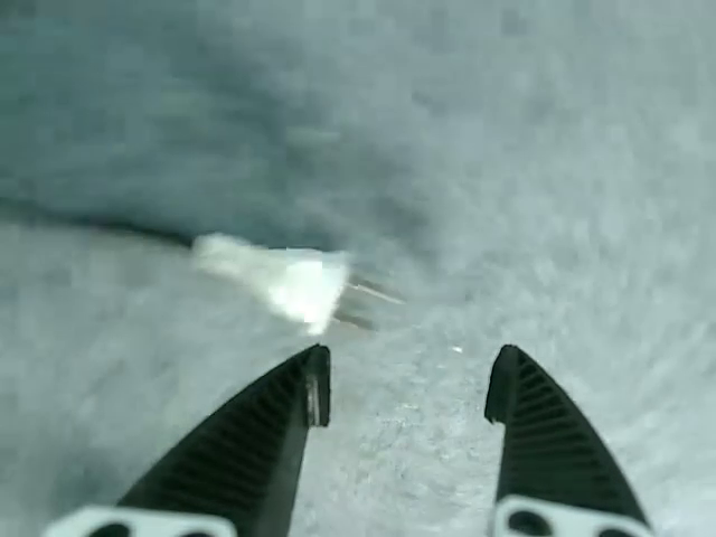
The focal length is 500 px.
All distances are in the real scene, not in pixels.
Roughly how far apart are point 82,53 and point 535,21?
10.6 centimetres

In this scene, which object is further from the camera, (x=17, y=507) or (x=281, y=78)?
(x=17, y=507)

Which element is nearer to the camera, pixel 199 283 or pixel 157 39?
pixel 157 39

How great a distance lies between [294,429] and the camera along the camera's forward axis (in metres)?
0.101

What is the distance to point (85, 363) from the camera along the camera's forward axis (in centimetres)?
15.5

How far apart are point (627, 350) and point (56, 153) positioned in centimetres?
17.1

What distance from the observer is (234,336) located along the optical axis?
5.99 inches

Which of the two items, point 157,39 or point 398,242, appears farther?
point 398,242

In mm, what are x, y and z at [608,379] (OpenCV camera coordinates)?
(75, 35, 161)

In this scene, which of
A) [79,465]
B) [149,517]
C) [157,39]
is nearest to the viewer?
[149,517]

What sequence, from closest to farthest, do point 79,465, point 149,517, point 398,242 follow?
point 149,517 → point 398,242 → point 79,465

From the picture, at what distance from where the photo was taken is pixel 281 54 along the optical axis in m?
0.119

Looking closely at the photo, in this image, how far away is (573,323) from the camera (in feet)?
0.498

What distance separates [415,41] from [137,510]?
108mm

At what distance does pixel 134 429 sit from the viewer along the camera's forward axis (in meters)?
0.166

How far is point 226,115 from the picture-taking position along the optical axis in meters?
0.125

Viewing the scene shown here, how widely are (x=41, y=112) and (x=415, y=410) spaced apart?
13.4 cm

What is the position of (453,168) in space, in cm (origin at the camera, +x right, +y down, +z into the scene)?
(2.1, -2.6, 13.0)

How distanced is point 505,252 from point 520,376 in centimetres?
4.3

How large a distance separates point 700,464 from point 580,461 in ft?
0.415

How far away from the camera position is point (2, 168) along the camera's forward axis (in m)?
0.130

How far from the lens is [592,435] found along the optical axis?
9.1 cm

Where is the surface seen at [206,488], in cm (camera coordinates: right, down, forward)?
(-2.6, 3.5, 8.1)
